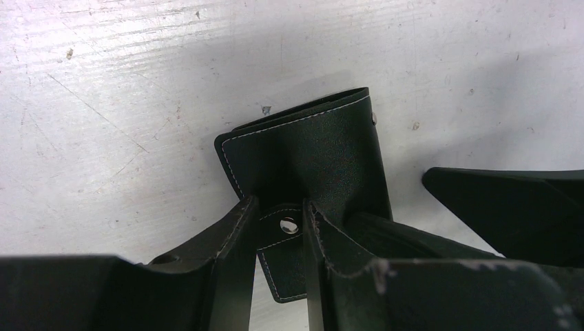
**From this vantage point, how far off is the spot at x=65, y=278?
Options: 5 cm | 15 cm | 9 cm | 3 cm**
3 cm

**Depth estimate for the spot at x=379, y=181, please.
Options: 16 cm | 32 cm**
16 cm

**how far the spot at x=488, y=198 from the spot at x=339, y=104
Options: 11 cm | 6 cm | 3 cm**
11 cm

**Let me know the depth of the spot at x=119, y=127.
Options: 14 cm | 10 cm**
14 cm

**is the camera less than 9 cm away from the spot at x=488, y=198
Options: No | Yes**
No

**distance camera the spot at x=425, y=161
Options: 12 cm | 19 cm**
19 cm

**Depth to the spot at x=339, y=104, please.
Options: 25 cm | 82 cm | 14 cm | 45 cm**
14 cm

